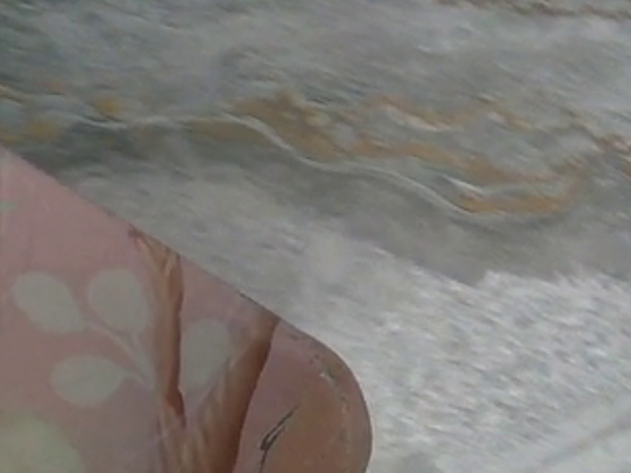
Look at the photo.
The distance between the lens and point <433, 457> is 187 mm.
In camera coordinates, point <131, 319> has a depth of 99 mm.
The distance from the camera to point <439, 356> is 191 mm.
